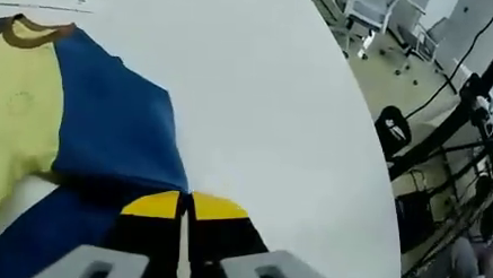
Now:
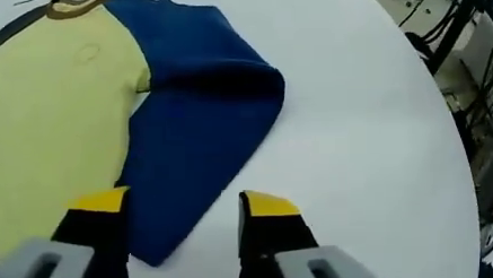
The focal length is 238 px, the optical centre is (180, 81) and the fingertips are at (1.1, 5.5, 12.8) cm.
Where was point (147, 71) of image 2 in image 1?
[55, 151]
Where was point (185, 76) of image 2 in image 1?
[85, 175]
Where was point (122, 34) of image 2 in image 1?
[55, 91]
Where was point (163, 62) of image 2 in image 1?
[74, 147]
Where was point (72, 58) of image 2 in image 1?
[4, 102]
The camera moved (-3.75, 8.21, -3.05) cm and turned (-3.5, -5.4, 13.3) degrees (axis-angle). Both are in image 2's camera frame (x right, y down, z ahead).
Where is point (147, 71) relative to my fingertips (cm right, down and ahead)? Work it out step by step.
In image 1: (55, 151)
Lens distortion: too large to triangulate
Depth by eye ≈ 21.9 cm
Right of the camera = (x − centre x) × depth ÷ focal length = (147 − 180) × 21.9 ÷ 238 = -3.0 cm
Down from the camera = (y − centre y) × depth ÷ focal length = (71 − 81) × 21.9 ÷ 238 = -0.9 cm
Offset = (right, down, depth) − fingertips = (-3.0, -0.9, 21.9) − (1.1, 5.5, 12.8) = (-4.1, -6.4, 9.1) cm
Would closing now pinch that exact spot? no
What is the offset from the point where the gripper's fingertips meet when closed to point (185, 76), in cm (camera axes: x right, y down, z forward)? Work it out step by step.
In image 1: (85, 175)
Lens distortion: too large to triangulate
Depth by eye ≈ 20.9 cm
Right of the camera = (x − centre x) × depth ÷ focal length = (185 − 180) × 20.9 ÷ 238 = 0.4 cm
Down from the camera = (y − centre y) × depth ÷ focal length = (76 − 81) × 20.9 ÷ 238 = -0.4 cm
Offset = (right, down, depth) − fingertips = (0.4, -0.4, 20.9) − (1.1, 5.5, 12.8) = (-0.7, -5.9, 8.1) cm
Would closing now pinch that exact spot? no
